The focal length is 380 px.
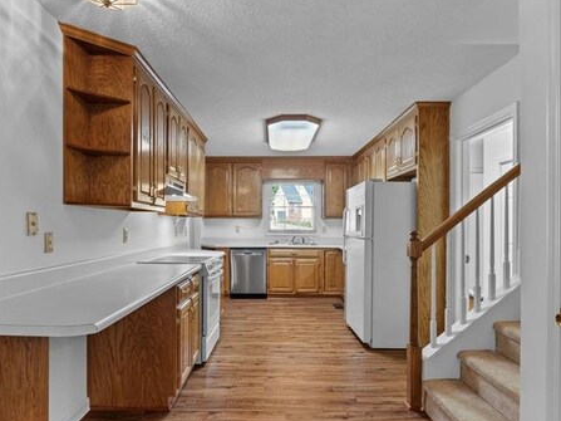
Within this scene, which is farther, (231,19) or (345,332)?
(345,332)

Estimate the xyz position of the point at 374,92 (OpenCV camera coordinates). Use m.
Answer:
(0.80, -1.00, 3.34)

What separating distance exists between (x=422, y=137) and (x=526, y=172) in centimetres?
233

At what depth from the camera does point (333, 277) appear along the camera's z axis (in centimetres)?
625

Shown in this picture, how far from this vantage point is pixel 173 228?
4815mm

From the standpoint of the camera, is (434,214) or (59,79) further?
(434,214)

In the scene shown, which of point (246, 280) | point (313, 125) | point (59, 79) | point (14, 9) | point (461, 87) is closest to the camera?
point (14, 9)

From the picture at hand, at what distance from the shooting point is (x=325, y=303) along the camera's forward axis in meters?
5.80

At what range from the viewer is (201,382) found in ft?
9.36

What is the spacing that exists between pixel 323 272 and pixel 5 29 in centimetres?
524

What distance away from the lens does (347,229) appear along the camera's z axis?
4.61 m

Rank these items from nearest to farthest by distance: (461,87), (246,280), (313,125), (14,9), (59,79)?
(14,9) < (59,79) < (461,87) < (313,125) < (246,280)

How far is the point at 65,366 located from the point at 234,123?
9.70 ft

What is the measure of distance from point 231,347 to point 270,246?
269cm

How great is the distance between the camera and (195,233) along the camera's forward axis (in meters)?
5.78

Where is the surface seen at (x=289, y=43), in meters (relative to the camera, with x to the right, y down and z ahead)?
(0.05, -1.03, 2.42)

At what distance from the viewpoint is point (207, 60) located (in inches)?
106

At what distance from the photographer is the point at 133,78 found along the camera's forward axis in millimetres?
2502

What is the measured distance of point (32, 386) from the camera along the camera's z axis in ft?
4.72

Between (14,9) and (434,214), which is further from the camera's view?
(434,214)

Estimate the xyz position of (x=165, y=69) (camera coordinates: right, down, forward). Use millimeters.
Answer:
(-848, -1027, 2831)

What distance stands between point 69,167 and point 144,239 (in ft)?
4.90

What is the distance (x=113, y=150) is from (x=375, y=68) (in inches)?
75.3
